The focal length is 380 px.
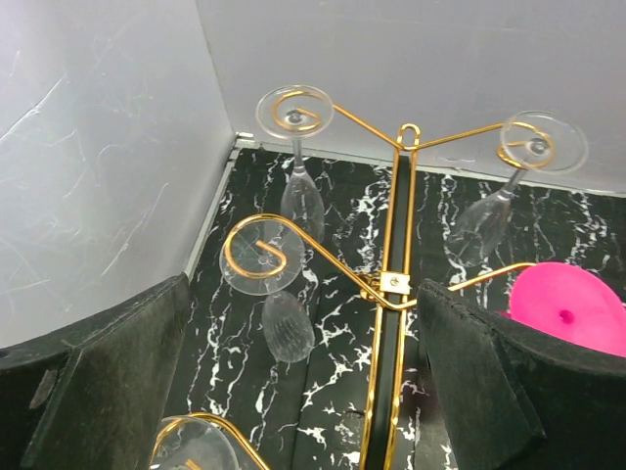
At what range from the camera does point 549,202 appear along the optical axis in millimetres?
625

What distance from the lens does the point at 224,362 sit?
0.519 meters

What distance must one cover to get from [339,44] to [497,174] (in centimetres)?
34.6

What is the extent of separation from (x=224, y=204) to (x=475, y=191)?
0.425 meters

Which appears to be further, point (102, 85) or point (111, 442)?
point (102, 85)

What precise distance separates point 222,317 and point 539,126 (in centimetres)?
44.5

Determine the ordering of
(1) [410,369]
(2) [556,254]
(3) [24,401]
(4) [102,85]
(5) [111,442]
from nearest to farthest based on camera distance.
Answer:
1. (3) [24,401]
2. (5) [111,442]
3. (4) [102,85]
4. (1) [410,369]
5. (2) [556,254]

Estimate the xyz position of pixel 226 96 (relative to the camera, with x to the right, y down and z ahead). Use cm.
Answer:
(-13.8, -24.5, 66.6)

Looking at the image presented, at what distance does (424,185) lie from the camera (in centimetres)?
65.3

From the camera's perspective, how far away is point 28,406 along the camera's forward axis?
2.49 inches

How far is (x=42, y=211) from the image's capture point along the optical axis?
34.0cm

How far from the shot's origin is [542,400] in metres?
0.068

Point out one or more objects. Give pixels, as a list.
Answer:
- pink glass [567,305]
- wine glass rack [395,294]

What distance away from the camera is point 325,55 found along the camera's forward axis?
1.848 feet

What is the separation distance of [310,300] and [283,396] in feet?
0.444

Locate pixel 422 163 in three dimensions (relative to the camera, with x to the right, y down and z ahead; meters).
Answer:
(0.206, -0.132, 0.679)

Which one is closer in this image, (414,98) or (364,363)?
(364,363)

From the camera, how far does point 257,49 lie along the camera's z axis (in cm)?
57.7
